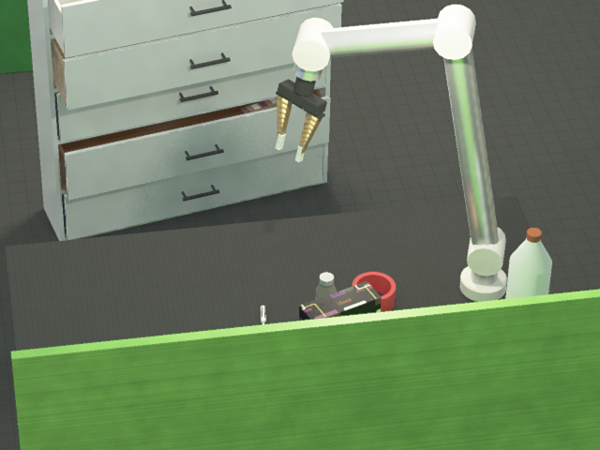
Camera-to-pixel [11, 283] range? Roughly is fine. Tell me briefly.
Approximately 4.6 metres.

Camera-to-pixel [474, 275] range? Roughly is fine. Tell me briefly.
Approximately 4.5 metres.

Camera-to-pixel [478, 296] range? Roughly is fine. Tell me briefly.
Approximately 4.5 metres.

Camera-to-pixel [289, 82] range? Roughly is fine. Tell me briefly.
Approximately 4.4 metres.

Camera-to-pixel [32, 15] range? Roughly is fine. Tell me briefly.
Approximately 5.4 metres.

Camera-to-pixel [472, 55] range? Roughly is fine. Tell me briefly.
Approximately 4.2 metres.

